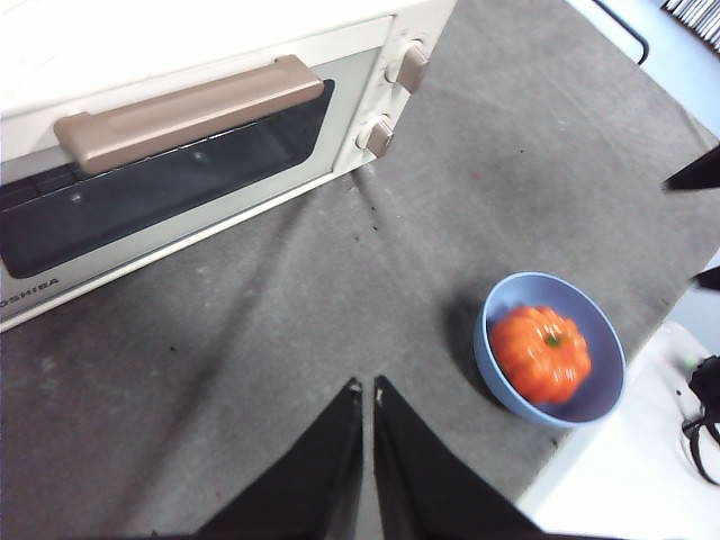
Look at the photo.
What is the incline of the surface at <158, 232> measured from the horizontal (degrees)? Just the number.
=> 87
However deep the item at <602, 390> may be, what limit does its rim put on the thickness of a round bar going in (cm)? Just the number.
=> 13
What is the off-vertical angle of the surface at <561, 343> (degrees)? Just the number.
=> 87
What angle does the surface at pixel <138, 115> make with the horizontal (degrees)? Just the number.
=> 4
